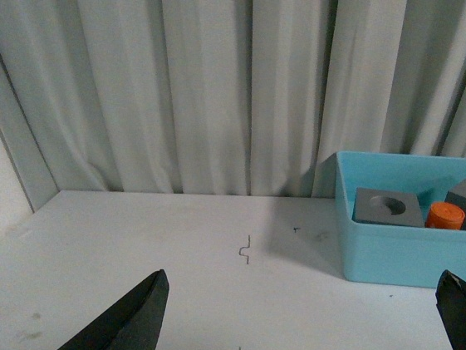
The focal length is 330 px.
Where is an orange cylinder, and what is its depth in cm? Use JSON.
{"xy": [445, 215], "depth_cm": 46.4}
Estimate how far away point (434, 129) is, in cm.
57.9
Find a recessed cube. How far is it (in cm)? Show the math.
Location: (379, 207)
Edges: (355, 204), (420, 211)
Span in pixels = √((420 − 355)² + (211 − 204)²) = 65 px
Physical span ≈ 9.0 cm
Depth = focal length × physical span ÷ span in pixels = 330 × 9.0 ÷ 65 = 45.7 cm
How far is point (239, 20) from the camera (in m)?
0.495
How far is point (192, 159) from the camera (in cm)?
61.9
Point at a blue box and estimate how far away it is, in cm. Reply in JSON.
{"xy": [399, 255], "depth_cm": 43.0}
